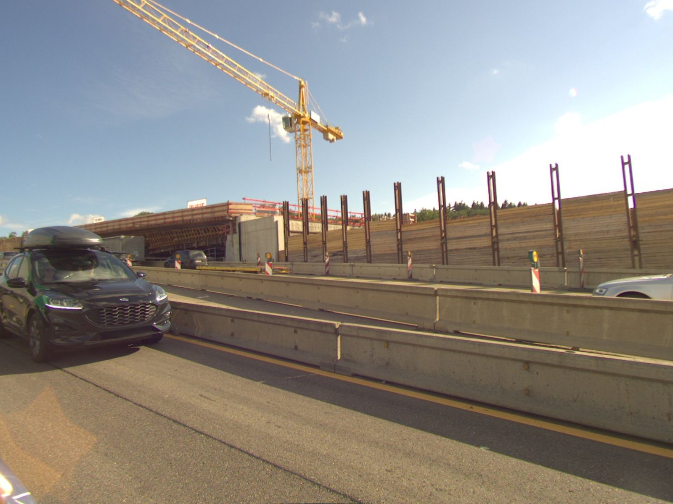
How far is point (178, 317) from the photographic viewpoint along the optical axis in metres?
7.95

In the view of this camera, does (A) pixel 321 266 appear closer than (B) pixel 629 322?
No

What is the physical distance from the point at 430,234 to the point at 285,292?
16.2m

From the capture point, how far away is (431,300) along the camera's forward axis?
817cm

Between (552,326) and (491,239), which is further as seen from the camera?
(491,239)

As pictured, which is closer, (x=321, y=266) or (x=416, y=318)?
(x=416, y=318)

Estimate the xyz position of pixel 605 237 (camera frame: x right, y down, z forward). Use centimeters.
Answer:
(1299, -70, 2088)

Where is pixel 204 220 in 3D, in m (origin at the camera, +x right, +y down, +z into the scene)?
(-13.00, -3.00, 40.84)

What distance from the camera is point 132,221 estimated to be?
1969 inches

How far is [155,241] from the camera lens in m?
50.9

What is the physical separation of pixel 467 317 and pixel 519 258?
17408 mm

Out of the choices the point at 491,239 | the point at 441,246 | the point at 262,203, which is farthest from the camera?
the point at 262,203

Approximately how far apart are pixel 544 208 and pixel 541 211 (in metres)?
0.24

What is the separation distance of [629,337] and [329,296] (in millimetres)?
6295

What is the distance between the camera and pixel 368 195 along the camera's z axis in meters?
29.6

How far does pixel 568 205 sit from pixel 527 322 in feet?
58.1

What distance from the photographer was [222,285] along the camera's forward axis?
51.1 ft

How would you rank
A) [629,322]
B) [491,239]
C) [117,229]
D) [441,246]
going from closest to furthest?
1. [629,322]
2. [491,239]
3. [441,246]
4. [117,229]

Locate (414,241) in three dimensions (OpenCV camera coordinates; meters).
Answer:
(4.97, -0.65, 27.10)

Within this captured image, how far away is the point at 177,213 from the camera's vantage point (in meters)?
44.0

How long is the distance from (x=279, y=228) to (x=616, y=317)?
3210cm

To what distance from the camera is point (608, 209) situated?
20857 mm

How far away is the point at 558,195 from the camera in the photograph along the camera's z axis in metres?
22.1
